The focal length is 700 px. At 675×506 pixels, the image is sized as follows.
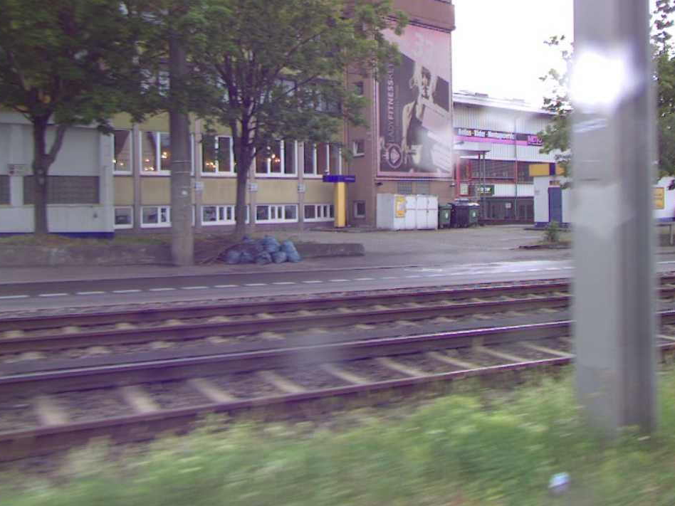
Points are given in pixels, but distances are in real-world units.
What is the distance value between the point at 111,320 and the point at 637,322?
667 cm

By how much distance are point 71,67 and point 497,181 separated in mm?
49138

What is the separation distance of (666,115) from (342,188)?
17.7m

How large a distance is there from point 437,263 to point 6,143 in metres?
14.9

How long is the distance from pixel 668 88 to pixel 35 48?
24.8 meters

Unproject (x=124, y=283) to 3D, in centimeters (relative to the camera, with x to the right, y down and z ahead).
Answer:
(-450, 62, 1476)

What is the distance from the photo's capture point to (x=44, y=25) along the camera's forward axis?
14.9 m

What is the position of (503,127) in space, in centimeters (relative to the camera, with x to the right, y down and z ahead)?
(1462, -1064, 6158)

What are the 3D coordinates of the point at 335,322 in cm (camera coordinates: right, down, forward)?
(-4, 84, 903)

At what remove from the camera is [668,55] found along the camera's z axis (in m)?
27.5

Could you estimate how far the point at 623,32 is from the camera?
416cm

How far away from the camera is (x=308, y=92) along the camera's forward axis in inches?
814

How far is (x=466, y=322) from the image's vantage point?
8.67 metres

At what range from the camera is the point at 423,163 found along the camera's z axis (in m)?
40.7

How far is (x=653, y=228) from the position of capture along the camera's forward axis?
13.7ft

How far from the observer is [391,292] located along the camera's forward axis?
11.4 m

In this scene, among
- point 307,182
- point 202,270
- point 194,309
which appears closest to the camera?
point 194,309

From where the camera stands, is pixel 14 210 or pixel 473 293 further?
pixel 14 210

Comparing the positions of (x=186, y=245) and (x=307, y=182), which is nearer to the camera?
(x=186, y=245)

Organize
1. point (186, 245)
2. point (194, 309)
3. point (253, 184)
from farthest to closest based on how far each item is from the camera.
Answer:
point (253, 184), point (186, 245), point (194, 309)

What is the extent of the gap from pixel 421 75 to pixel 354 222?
932cm

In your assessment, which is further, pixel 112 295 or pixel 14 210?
pixel 14 210

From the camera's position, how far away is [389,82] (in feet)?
126
